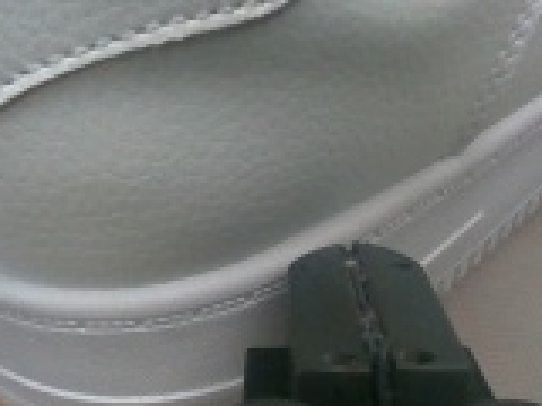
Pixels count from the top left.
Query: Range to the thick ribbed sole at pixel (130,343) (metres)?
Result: 0.115 m
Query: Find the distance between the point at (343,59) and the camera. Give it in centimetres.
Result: 10.0 cm
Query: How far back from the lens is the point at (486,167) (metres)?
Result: 0.132 m
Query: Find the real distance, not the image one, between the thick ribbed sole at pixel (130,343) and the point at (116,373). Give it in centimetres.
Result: 0.8 cm
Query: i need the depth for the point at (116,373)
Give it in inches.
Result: 4.7 in
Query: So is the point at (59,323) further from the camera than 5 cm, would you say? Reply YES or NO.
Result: YES
